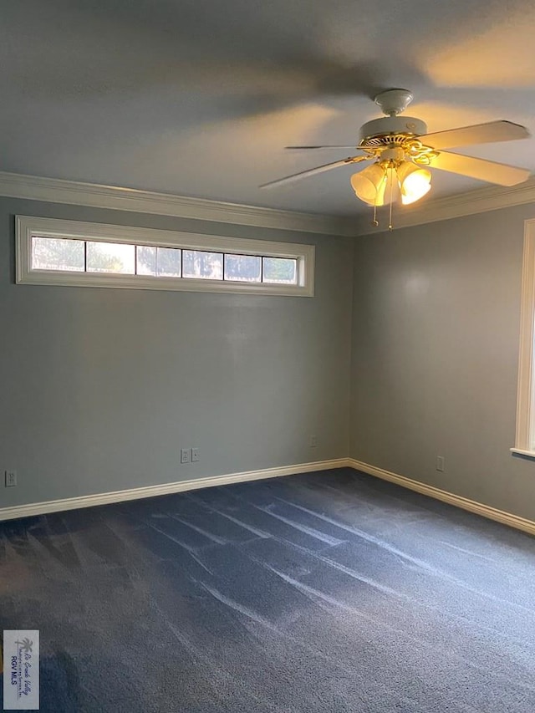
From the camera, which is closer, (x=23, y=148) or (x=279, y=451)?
(x=23, y=148)

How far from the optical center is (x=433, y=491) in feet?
15.4

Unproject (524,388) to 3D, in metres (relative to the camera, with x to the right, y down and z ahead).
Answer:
(1.85, 0.23, 3.97)

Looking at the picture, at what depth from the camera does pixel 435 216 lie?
15.1ft

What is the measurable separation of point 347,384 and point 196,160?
2.95 metres

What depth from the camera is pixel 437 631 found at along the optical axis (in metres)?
2.65

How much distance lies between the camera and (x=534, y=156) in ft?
11.0

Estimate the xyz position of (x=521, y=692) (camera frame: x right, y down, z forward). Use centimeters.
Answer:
(102, 135, 222)

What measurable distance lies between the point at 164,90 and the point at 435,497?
12.3ft

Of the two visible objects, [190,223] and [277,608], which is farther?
[190,223]

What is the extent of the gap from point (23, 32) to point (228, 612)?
2641 mm

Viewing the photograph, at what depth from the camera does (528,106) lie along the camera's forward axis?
2562 mm

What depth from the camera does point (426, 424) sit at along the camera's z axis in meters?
4.77

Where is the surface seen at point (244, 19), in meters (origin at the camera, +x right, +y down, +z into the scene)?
(-0.07, -1.10, 1.80)

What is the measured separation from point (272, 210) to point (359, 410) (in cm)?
214

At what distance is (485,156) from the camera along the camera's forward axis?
3.40 meters

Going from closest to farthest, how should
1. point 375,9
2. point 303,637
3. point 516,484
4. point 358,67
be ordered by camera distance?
point 375,9 → point 358,67 → point 303,637 → point 516,484

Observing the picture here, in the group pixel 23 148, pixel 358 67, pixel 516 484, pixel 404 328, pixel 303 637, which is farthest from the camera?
pixel 404 328

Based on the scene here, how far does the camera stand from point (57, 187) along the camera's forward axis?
4023 mm

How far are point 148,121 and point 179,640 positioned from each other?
249 centimetres

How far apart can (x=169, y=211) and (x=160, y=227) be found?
0.15 metres

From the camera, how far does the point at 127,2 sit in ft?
5.61

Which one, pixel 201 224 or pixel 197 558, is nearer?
pixel 197 558
